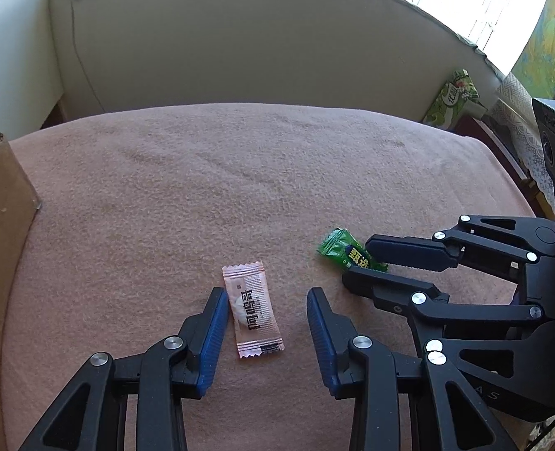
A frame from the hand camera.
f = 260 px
1. Judge whether the pale low wall seen at column 231, row 45 lies more than 80 centimetres away from the camera. Answer yes or no.
No
2. How much is the distance from the pink fleece cloth seen at column 272, row 169 to the pale low wall seen at column 231, row 45, in cm?
46.9 centimetres
3. Distance from the point at column 116, row 356 to the point at column 372, row 58, in cm?
79.2 centimetres
4. What's the camera-distance offset of the point at column 68, row 325 beyond the point at column 130, row 390, in cm?
3.2 centimetres
5. Work out how far the pink fleece cloth seen at column 272, row 169 is from the camera's viewpoint. [cm]
17.8 centimetres
6. what is distance of the point at column 221, row 367 to the camera
[cm]
10.4 centimetres
7. Depth reading at the point at column 340, row 352, in cm?
7.4 centimetres
8. The point at column 116, row 356 closer than 4 centimetres to the lens? Answer yes or no.
No
